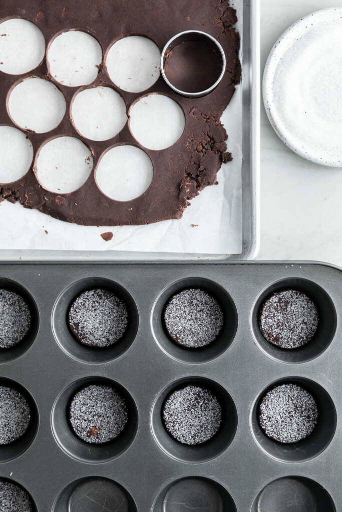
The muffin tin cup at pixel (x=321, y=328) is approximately 69 mm in width.
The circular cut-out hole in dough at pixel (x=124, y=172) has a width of 53 mm.
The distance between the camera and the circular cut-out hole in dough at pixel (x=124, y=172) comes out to 515 mm.
